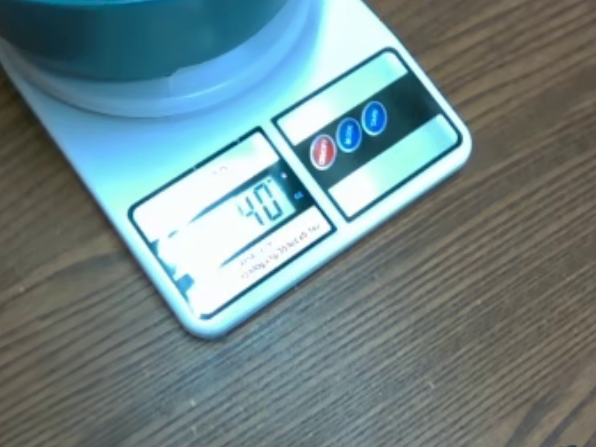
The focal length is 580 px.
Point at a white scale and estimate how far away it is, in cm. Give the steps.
Location: (249, 158)
Opposite edges: (95, 194), (364, 4)
Apparent span = sqrt((364 - 95)**2 + (194 - 4)**2) = 329 px
Actual span ~ 15.1 cm
Distance = focal length * actual span / apparent span = 580 * 15.1 / 329 = 26.6 cm
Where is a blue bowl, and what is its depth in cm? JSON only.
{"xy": [110, 38], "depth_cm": 18.3}
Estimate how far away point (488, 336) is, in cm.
24.6
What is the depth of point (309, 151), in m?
0.246
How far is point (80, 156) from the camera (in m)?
0.241
